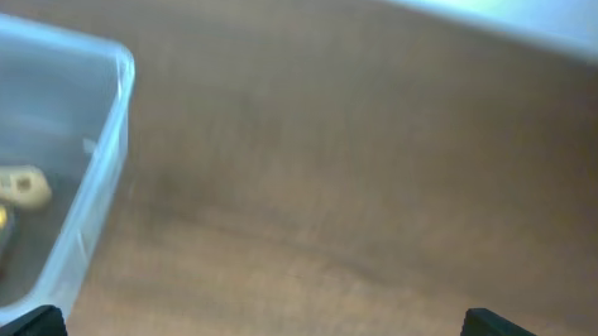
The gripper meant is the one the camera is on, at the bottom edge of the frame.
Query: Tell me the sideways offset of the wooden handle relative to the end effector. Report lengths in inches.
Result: Approximately 6.9 inches left.
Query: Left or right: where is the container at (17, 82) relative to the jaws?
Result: Left, judging by the image.
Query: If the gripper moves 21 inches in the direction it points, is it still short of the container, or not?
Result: no
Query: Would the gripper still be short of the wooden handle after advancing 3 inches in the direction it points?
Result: yes
